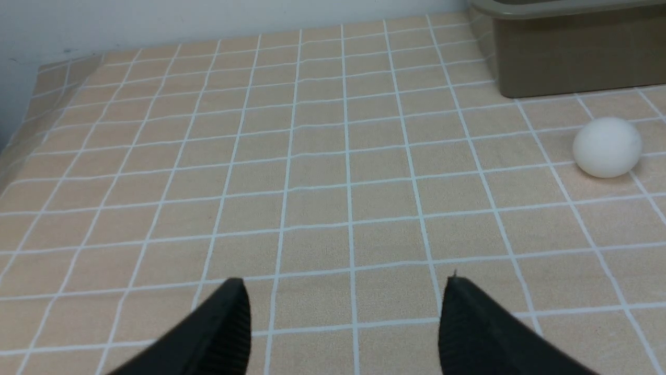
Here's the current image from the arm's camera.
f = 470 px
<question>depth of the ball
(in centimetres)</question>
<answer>30.2 cm.</answer>
